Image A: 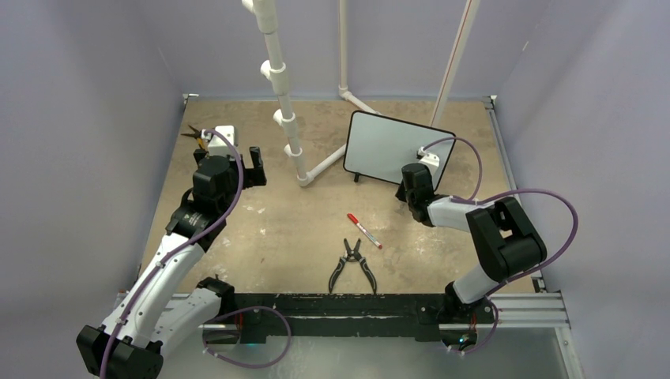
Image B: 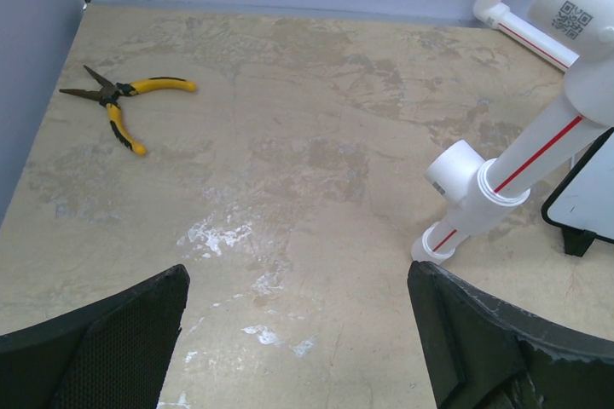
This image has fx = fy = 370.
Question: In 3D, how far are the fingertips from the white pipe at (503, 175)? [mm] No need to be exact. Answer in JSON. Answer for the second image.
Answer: {"answer_mm": 131}

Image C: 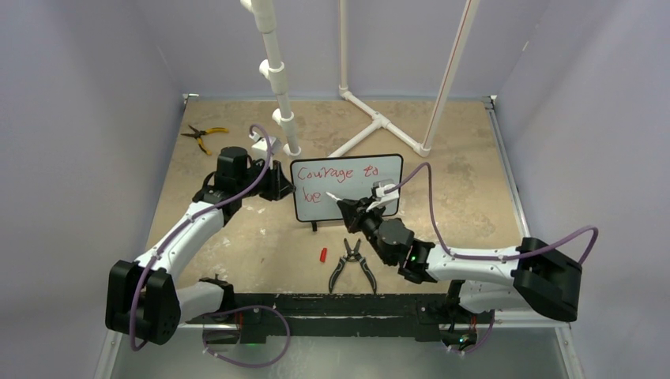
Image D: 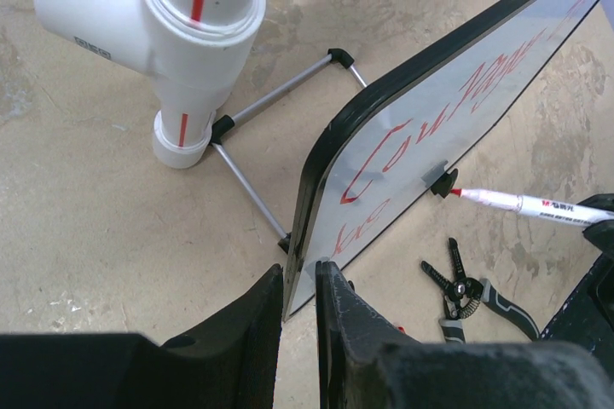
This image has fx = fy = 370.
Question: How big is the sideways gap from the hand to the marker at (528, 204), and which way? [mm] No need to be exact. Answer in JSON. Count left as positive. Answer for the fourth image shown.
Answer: {"left_mm": -106}

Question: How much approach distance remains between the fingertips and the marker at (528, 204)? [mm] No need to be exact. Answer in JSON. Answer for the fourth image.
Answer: {"answer_mm": 36}

